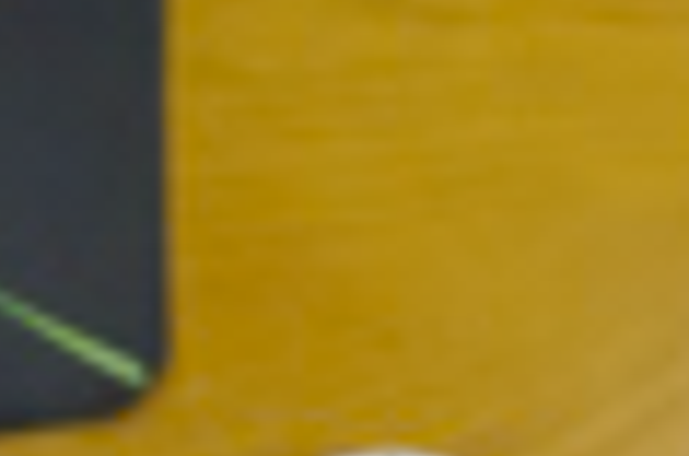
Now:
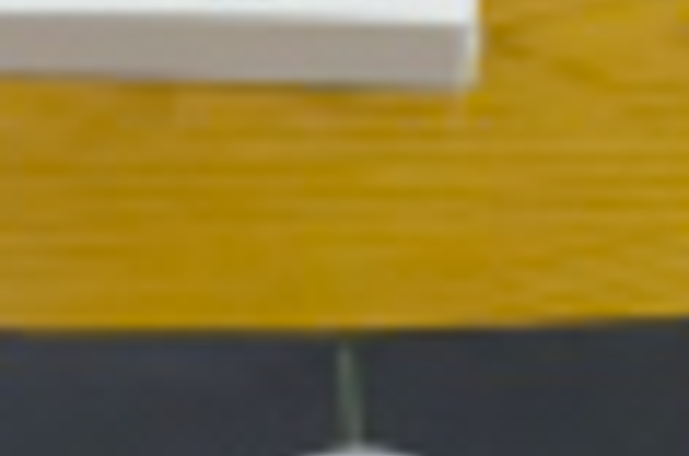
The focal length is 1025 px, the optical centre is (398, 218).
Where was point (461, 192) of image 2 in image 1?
out of view
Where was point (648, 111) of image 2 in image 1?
out of view
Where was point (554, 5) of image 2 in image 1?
out of view
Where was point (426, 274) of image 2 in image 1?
out of view
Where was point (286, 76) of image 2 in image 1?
out of view
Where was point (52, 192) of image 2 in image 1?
out of view
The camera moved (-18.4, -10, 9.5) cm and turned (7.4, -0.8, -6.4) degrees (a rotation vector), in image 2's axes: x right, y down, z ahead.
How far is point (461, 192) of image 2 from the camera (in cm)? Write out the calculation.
In image 1: out of view, so can't triangulate
Estimated depth ≈ 32.4 cm
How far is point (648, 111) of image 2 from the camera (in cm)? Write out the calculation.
In image 1: out of view, so can't triangulate
Estimated depth ≈ 35.6 cm
